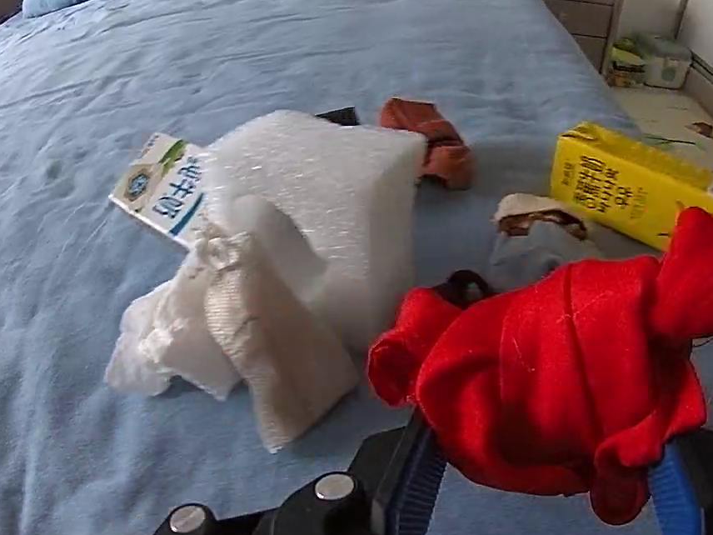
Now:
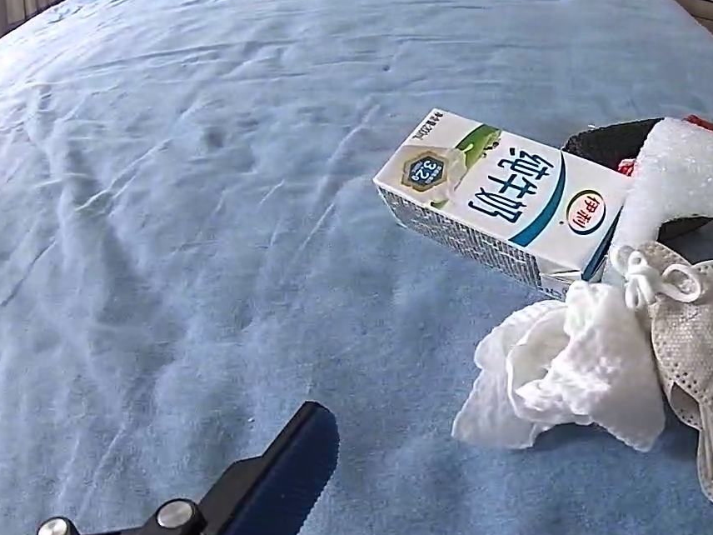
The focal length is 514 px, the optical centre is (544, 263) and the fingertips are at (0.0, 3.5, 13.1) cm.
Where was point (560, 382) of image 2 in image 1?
[152, 338]
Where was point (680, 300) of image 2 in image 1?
[218, 267]
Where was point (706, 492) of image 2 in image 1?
[268, 440]
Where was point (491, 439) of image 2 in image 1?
[136, 388]
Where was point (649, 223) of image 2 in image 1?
[216, 207]
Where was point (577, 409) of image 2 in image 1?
[155, 357]
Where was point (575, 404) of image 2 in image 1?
[154, 354]
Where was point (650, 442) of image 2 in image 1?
[223, 391]
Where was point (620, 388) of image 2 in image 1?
[184, 342]
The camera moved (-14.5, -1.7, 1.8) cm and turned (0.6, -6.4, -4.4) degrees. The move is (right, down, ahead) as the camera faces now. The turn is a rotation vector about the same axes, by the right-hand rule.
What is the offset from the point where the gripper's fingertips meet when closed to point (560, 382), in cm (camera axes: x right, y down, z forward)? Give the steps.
Same point in image 1: (152, 338)
Lens distortion: too large to triangulate
Depth ≈ 15.7 cm
Right of the camera = (x − centre x) × depth / focal length = (560 − 544) × 15.7 / 514 = 0.5 cm
Down from the camera = (y − centre y) × depth / focal length = (382 − 263) × 15.7 / 514 = 3.6 cm
Offset = (right, down, depth) − fingertips = (0.5, 3.6, 15.7) − (0.0, 3.5, 13.1) = (0.5, 0.1, 2.6) cm
Between the fingers? no
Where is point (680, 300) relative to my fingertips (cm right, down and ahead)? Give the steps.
Same point in image 1: (218, 267)
Lens distortion: too large to triangulate
Depth ≈ 15.8 cm
Right of the camera = (x − centre x) × depth / focal length = (680 − 544) × 15.8 / 514 = 4.2 cm
Down from the camera = (y − centre y) × depth / focal length = (300 − 263) × 15.8 / 514 = 1.1 cm
Offset = (right, down, depth) − fingertips = (4.2, 1.1, 15.8) − (0.0, 3.5, 13.1) = (4.2, -2.4, 2.7) cm
Between the fingers? no
